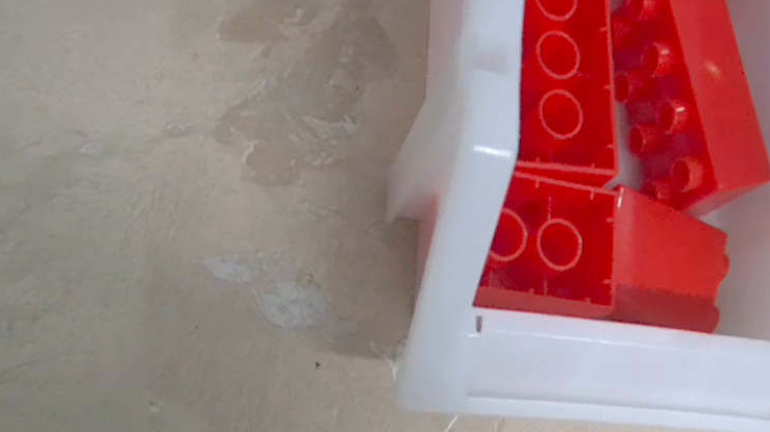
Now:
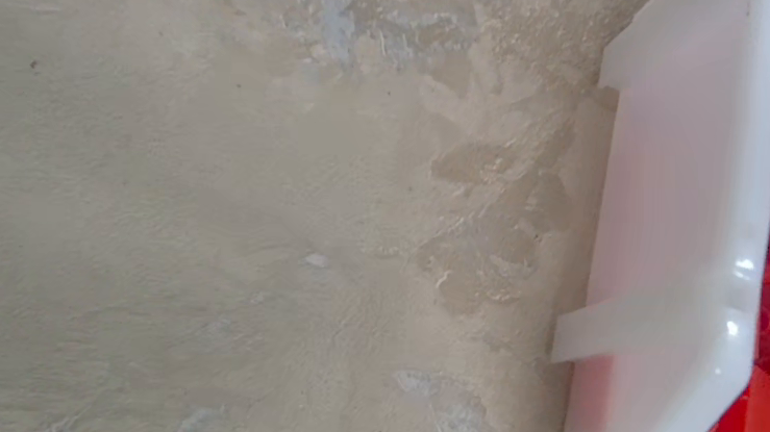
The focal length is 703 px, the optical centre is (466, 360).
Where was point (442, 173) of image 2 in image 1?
[231, 33]
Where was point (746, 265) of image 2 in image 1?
[498, 17]
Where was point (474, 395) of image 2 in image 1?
[303, 272]
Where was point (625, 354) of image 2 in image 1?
[425, 177]
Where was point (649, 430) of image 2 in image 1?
[435, 245]
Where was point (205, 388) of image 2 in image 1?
out of view
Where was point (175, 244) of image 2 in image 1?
out of view
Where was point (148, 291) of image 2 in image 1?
out of view
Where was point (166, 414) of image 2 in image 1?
out of view
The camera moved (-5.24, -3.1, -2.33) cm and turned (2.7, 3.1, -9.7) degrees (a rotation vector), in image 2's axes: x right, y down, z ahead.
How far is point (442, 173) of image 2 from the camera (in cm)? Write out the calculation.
In image 1: (231, 33)
Lens distortion: small, but non-square pixels can throw off triangulation
Depth ≈ 21.5 cm
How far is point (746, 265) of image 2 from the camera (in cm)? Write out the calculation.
In image 1: (498, 17)
Lens distortion: small, but non-square pixels can throw off triangulation
Depth ≈ 15.1 cm
